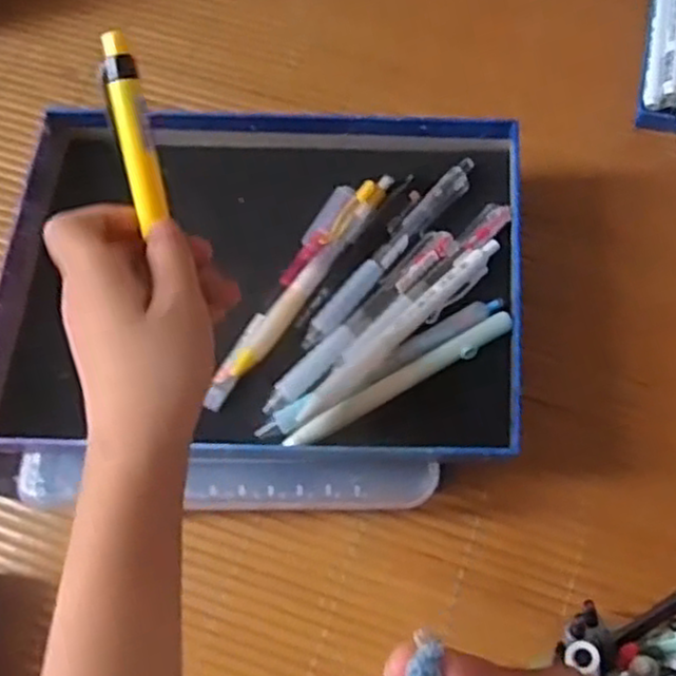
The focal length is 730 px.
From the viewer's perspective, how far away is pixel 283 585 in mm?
419

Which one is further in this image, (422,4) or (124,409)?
(422,4)

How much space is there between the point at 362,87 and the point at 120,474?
34.3cm

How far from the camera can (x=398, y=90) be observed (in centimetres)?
50.0

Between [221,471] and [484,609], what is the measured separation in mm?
158

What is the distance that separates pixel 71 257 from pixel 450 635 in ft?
0.88

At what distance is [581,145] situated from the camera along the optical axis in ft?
1.54

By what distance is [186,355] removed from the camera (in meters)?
0.28

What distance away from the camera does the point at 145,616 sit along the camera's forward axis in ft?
0.82

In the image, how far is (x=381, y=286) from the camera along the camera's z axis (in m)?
0.39

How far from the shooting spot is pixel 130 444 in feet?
0.85

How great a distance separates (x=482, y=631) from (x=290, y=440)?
0.489 ft

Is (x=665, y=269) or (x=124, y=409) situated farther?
(x=665, y=269)

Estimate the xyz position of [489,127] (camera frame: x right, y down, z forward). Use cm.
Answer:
(8.7, -12.0, 39.9)

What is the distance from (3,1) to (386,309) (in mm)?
429

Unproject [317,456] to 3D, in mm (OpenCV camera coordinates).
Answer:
(-7, 57, 367)

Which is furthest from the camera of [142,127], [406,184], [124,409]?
[406,184]

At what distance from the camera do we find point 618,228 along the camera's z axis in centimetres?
44.5

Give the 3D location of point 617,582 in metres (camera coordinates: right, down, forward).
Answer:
(0.155, 0.135, 0.386)

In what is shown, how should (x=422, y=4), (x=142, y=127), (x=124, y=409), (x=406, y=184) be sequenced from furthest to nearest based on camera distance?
(x=422, y=4)
(x=406, y=184)
(x=142, y=127)
(x=124, y=409)

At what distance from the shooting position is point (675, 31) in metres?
0.44

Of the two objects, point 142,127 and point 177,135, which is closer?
point 142,127

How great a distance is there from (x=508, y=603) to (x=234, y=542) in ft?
0.51
